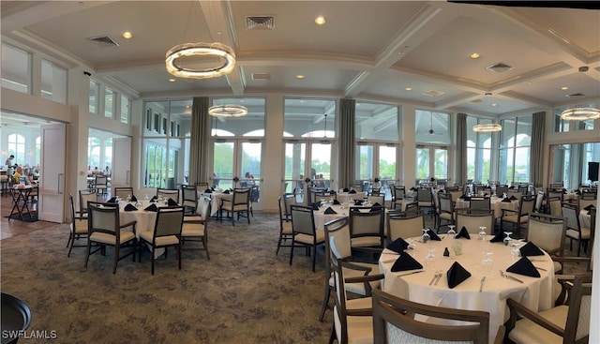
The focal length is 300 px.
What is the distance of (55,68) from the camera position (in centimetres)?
724

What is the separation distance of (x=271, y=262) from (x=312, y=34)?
13.7 ft

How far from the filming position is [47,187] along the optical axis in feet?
24.2

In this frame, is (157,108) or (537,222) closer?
(537,222)

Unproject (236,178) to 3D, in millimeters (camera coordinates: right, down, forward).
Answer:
(-2120, 220, 10023)

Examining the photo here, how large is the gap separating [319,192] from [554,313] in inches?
202

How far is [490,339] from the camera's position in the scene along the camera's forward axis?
2027 millimetres

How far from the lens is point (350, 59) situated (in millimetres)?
6598

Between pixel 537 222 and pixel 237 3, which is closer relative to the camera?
pixel 537 222

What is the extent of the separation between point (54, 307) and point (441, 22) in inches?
248

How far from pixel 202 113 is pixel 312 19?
19.3ft

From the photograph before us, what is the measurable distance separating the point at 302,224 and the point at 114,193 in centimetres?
514

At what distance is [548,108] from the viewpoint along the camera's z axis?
11.1 meters

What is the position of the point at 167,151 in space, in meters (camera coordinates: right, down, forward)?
(-4.64, -0.72, 10.46)

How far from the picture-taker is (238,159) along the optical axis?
10125 millimetres

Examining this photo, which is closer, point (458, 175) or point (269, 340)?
point (269, 340)

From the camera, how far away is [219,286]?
3824 millimetres

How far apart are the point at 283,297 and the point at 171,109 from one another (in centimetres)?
899

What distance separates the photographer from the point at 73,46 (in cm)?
638

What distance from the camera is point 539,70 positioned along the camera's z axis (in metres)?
7.27

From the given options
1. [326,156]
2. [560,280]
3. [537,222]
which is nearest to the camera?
[560,280]

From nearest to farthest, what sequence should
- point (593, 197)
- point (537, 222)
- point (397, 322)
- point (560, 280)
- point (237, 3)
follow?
point (397, 322)
point (560, 280)
point (537, 222)
point (237, 3)
point (593, 197)

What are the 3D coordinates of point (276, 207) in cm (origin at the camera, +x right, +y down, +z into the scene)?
(-78, 117, 981)
